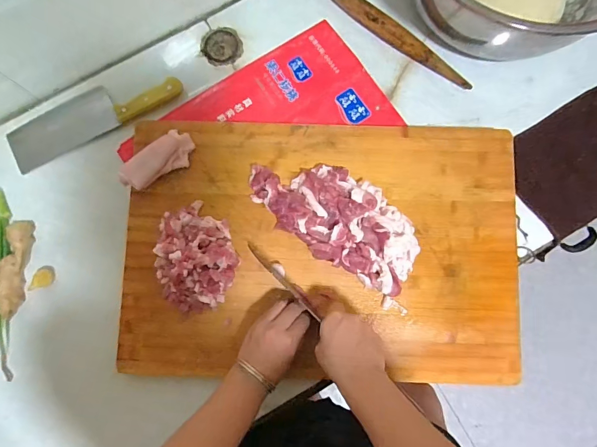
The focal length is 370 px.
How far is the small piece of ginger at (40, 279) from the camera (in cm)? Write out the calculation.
Opposite edges: (31, 279), (55, 279)
Actual span: about 3.6 cm
Span in pixels = 55 - 31 = 24 px
Distance from the camera = focal length * actual span / span in pixels = 370 * 3.6 / 24 = 55.5 cm
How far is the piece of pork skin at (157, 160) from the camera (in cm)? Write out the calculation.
Opposite edges: (124, 184), (192, 139)
Actual span: about 11.6 cm
Span in pixels = sqrt((192 - 124)^2 + (184 - 139)^2) = 82 px
Distance from the camera = focal length * actual span / span in pixels = 370 * 11.6 / 82 = 52.3 cm
